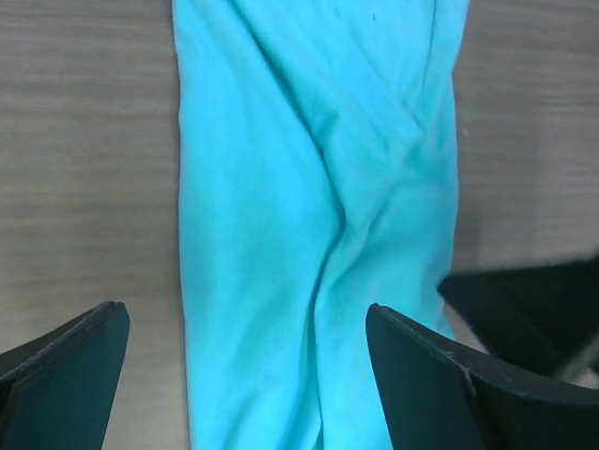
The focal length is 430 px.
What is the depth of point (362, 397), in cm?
26.3
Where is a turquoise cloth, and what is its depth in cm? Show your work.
Location: (318, 202)
Edge pixels: (181, 259), (450, 259)
Span in the image = 450 - 181 = 269 px
Real span: about 17.0 cm
Depth = focal length * real span / span in the image = 430 * 17.0 / 269 = 27.2 cm
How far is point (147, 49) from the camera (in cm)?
24.0
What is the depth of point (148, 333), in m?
0.243
